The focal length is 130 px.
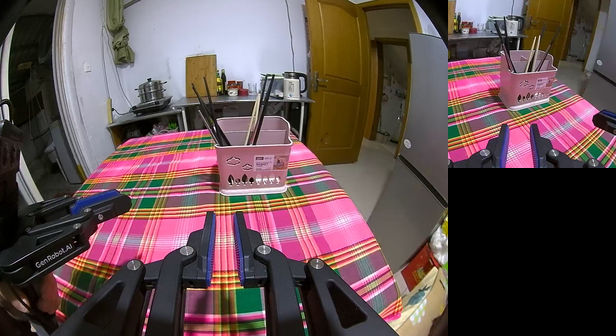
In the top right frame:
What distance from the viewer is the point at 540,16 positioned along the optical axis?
1.598 m

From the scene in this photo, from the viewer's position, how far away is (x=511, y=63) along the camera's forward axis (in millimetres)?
318

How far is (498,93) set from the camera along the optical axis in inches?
16.12

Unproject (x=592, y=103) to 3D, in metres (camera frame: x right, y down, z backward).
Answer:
(0.628, 0.192, -1.228)

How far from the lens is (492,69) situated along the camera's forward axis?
560 millimetres

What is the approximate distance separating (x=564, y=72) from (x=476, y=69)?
2424mm

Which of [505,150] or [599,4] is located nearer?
[505,150]

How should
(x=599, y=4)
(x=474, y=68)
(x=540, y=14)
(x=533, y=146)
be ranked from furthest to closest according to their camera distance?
(x=599, y=4)
(x=540, y=14)
(x=474, y=68)
(x=533, y=146)

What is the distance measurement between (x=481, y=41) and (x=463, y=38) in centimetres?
49.2

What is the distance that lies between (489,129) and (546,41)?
180.8 centimetres

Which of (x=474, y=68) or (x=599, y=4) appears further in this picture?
(x=599, y=4)

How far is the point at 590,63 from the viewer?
2.952 meters

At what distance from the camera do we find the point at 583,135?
0.312m

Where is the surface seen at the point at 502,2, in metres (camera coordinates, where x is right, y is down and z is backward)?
(-0.376, -1.154, -1.545)

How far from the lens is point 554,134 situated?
0.303 metres

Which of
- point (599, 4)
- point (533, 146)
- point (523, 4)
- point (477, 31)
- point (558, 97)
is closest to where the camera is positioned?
point (533, 146)

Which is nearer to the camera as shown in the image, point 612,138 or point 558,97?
point 612,138

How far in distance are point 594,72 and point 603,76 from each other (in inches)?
4.26

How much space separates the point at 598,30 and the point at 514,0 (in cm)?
201.9

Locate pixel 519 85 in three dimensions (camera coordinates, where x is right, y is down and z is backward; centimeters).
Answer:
(-3.2, 0.3, -32.2)

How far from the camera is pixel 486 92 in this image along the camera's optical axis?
398 millimetres

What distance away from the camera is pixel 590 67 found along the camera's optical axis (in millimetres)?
2992

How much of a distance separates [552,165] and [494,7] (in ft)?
6.193
